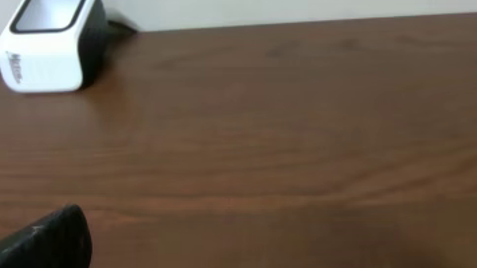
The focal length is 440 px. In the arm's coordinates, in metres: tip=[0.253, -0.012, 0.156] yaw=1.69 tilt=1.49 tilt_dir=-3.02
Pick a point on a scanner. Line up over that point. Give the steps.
Scanner: pixel (48, 36)
Going straight down, the gripper lands: below the image
Gap right in the image ≈ -0.270 m
Gap up in the image ≈ 0.347 m
Image right, in the arm's axes = (cos(yaw), sin(yaw)) = (cos(1.69), sin(1.69)) = (-0.119, 0.993)
Image up, in the arm's axes = (-sin(yaw), cos(yaw)) = (-0.993, -0.119)
Move = gap right × image right + gap up × image up = -0.270 × (-0.119, 0.993) + 0.347 × (-0.993, -0.119) = (-0.312, -0.309) m
Target = tip + move = (0.253, -0.012) + (-0.312, -0.309) = (-0.059, -0.321) m
Length of the move = √((-0.312)² + (-0.309)²) = 0.439 m
Already lined up (within 0.02 m)? 0.439 ≥ 0.02, so no
